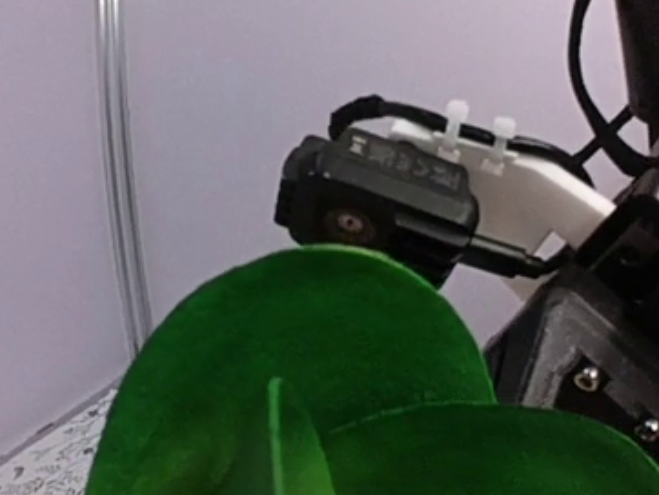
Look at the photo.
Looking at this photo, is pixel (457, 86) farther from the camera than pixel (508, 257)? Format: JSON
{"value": true}

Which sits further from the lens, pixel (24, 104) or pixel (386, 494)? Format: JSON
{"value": "pixel (24, 104)"}

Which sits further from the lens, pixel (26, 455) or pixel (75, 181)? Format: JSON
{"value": "pixel (75, 181)"}

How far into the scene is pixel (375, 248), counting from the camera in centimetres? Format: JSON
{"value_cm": 16.9}

